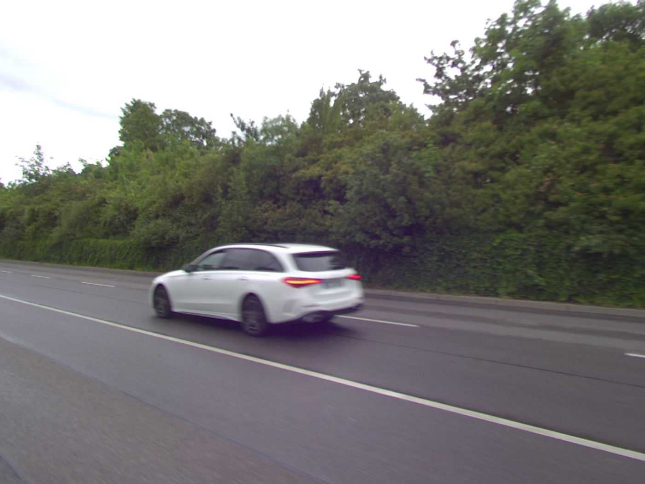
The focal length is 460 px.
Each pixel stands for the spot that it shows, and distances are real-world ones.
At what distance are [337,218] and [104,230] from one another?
17.5 metres

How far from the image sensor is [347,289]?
6109 millimetres

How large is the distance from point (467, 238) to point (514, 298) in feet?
6.58

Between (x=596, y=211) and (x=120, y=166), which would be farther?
(x=120, y=166)

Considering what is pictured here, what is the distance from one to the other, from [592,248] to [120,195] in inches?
957

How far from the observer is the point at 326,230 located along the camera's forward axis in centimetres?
1485

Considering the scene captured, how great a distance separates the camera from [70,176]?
36343 mm

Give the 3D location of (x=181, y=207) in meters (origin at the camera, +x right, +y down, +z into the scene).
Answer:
(-6.31, -1.51, 20.65)

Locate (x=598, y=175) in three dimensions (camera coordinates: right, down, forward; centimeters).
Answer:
(624, -147, 1027)

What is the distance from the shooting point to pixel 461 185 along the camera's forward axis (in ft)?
40.5

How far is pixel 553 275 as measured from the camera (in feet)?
32.9

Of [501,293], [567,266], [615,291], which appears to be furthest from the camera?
[501,293]

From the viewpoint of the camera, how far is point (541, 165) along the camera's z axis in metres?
10.5

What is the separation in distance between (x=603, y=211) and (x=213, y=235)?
46.7ft

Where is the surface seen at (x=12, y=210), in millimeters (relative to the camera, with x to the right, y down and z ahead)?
(-25567, -2518, 38270)

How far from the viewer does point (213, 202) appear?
69.5 ft

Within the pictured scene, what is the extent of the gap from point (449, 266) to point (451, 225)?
113cm

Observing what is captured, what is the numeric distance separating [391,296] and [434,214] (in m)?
6.59

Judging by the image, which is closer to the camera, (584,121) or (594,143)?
(594,143)

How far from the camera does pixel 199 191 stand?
64.6 feet

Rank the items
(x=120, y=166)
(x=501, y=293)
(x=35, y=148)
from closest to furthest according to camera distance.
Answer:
(x=501, y=293), (x=120, y=166), (x=35, y=148)

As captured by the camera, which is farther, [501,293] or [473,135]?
[473,135]

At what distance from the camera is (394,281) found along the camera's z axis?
21.7 ft
